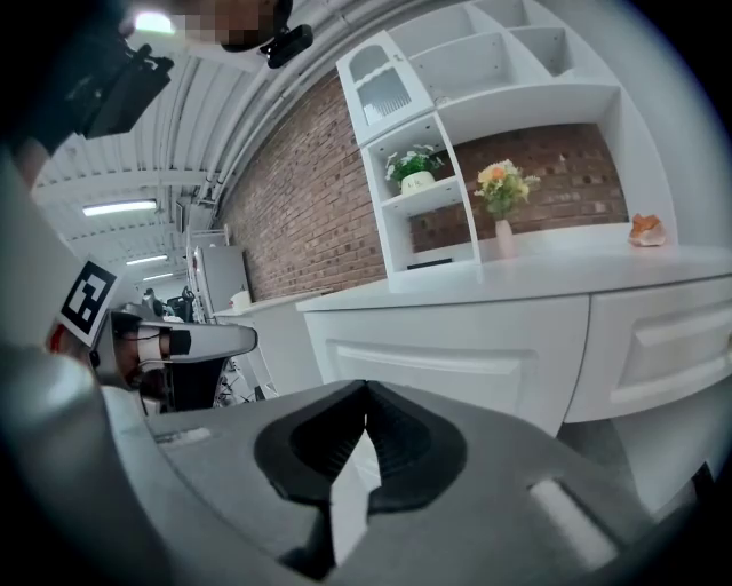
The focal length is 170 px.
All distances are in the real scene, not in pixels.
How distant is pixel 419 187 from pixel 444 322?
0.508 metres

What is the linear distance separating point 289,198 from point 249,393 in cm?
171.6

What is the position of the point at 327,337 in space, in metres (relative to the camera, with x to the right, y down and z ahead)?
(-0.068, 0.070, 0.280)

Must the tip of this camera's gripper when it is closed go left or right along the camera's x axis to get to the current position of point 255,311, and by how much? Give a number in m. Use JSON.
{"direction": "left", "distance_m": 0.527}

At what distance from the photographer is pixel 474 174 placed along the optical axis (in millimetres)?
585

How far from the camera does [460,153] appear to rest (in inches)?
22.99

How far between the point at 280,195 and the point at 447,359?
1.730m

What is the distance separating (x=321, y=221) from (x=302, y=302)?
3.242 ft

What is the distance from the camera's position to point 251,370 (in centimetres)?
127.8

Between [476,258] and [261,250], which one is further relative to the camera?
[261,250]

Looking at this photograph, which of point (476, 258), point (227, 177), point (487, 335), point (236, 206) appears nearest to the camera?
point (487, 335)

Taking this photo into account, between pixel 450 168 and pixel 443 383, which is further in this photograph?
pixel 450 168

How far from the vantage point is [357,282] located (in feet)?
3.481

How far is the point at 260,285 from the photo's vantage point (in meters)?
1.858

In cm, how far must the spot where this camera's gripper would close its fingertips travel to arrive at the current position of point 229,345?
12.0

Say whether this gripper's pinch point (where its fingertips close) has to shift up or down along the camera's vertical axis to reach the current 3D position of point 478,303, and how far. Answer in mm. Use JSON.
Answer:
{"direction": "up", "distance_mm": 45}

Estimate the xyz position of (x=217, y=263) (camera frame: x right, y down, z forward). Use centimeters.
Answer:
(-177.0, -37.2, 163.8)

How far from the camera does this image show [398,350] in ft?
0.672

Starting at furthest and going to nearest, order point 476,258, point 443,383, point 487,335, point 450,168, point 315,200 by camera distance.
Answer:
point 315,200
point 450,168
point 476,258
point 443,383
point 487,335

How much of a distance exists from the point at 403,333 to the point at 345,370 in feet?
0.451

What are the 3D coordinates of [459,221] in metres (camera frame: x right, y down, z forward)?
(0.399, -0.325, 0.674)

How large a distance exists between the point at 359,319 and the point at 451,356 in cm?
12.1

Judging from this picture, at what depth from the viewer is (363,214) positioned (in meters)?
0.935

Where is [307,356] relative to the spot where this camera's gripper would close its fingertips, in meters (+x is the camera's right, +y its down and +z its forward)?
(-0.351, 0.305, 0.842)

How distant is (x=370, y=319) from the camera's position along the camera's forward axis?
218mm

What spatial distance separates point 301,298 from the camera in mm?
963
